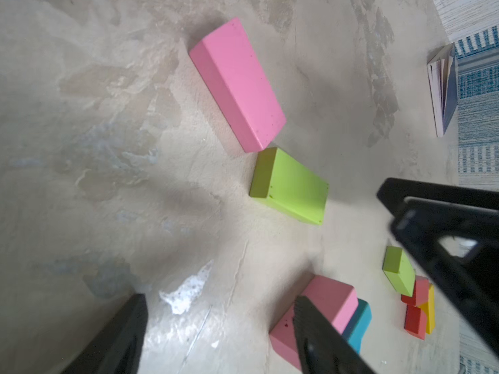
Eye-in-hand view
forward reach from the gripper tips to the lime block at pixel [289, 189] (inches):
2.0
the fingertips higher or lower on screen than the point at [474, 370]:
higher
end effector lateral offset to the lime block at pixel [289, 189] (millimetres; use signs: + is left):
-38
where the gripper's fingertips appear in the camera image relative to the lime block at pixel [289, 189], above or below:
below
